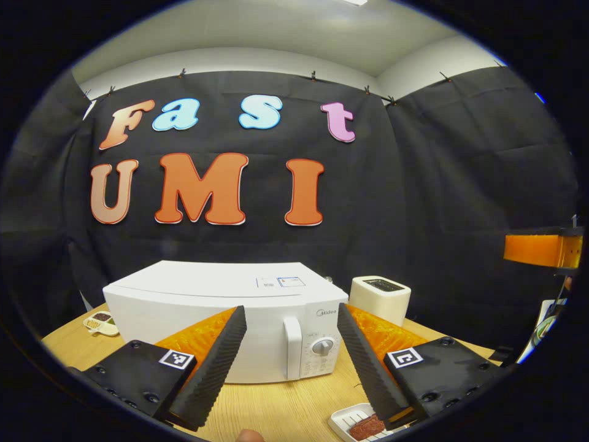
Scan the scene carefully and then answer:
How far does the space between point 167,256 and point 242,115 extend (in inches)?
30.08

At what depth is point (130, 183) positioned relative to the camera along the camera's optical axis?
0.617 meters

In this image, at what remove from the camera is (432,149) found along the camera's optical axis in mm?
802

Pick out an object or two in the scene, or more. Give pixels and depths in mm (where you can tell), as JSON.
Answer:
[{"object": "white handle", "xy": [292, 347]}, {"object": "round knob", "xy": [323, 346]}, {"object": "white microwave oven", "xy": [214, 307], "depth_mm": 206}, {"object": "little white tray", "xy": [346, 418]}, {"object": "big wooden table", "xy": [288, 405]}]

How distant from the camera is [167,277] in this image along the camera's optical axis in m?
0.300

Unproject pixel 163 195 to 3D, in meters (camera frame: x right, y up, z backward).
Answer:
(-0.521, 0.119, -0.653)

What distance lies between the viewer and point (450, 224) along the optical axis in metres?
0.702

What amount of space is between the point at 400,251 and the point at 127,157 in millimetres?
1449

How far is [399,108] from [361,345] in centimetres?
148.1

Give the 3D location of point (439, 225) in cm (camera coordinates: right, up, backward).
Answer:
(70.0, -2.1, -75.8)

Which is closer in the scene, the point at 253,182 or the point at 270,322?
the point at 270,322

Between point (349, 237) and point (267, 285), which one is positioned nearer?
point (267, 285)

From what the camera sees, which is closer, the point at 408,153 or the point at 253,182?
the point at 253,182

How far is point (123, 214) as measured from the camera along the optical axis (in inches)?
23.99

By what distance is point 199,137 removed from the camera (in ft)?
2.314

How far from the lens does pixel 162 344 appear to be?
6.9 cm

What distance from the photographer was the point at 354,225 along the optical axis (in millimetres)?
852

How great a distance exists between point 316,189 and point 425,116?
2.932ft
